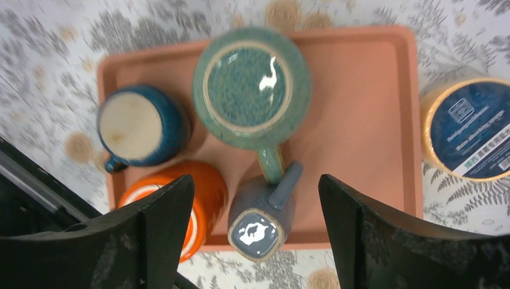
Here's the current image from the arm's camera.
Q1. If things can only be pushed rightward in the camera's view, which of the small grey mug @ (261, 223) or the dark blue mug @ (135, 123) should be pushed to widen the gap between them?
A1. the small grey mug

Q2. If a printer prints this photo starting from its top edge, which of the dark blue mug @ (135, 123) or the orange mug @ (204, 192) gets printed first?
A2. the dark blue mug

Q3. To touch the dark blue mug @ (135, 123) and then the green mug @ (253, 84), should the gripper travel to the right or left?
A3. right

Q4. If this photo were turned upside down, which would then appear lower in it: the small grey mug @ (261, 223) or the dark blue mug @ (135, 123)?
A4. the dark blue mug

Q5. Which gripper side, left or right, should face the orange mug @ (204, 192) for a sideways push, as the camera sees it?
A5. left

